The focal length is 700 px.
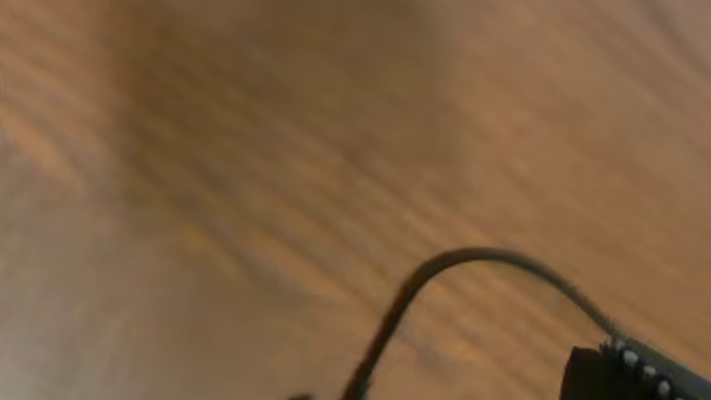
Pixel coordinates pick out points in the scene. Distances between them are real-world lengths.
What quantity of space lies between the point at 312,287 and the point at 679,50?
25.3cm

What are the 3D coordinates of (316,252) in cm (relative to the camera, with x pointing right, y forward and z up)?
(-1.8, 31.1, -2.3)

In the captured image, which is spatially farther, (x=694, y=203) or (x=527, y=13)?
(x=694, y=203)

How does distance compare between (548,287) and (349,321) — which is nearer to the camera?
(349,321)

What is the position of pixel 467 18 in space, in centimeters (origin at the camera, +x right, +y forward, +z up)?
(5.5, 35.1, 9.1)

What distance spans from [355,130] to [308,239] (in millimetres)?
55

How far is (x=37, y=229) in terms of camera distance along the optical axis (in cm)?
26.5

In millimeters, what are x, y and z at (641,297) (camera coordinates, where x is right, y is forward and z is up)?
(144, 379, -49)

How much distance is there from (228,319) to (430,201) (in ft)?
0.358

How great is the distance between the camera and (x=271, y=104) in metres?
0.307

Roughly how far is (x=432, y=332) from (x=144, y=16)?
0.626 ft

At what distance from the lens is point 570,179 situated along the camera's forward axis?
0.368m

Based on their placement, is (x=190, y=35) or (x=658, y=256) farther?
(x=658, y=256)

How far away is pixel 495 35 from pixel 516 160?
0.209 ft

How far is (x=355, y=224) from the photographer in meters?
0.319

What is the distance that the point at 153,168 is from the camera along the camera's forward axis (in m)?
0.284

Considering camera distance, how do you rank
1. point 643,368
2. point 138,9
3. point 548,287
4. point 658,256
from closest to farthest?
1. point 643,368
2. point 138,9
3. point 548,287
4. point 658,256

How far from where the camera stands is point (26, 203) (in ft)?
0.865

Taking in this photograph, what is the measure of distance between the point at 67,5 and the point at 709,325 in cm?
35.9

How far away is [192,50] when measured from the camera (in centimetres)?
29.4

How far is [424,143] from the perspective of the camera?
1.103 ft

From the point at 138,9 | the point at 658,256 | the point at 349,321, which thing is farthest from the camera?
the point at 658,256

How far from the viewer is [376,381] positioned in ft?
1.042
